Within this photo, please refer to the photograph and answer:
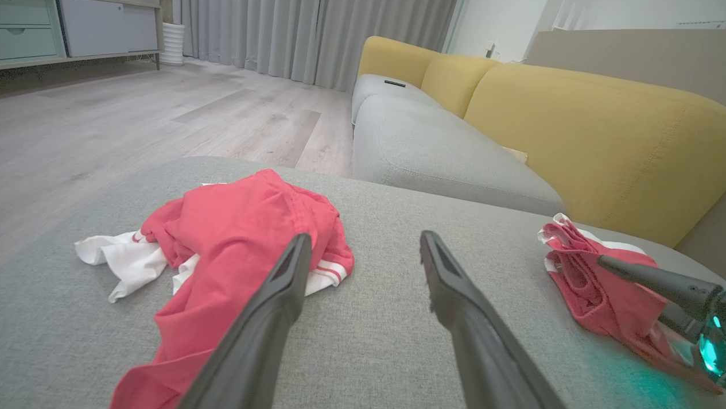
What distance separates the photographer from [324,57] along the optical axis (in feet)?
11.351

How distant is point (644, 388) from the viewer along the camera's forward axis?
22.1 centimetres

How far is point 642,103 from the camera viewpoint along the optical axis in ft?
2.224

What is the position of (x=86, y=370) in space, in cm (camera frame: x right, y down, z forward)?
(-16.7, 10.1, 15.7)

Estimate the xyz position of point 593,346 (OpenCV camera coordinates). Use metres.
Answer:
(0.216, 0.132, 0.248)

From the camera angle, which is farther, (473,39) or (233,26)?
(233,26)

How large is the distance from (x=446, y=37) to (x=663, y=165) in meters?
3.294

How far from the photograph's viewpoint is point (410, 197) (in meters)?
0.452

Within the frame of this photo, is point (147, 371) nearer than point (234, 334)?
No

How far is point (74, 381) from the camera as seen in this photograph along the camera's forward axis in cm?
15.1

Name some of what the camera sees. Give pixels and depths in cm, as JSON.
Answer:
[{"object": "yellow backrest", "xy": [598, 140], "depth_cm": 75.9}]

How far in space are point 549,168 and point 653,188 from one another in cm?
28.8

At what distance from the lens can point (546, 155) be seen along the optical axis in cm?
94.3

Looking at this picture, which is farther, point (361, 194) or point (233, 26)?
point (233, 26)

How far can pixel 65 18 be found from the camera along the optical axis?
149.5cm

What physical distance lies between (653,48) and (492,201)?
91.9 cm

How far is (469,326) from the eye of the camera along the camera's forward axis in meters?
0.066

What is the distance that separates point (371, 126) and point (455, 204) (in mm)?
673
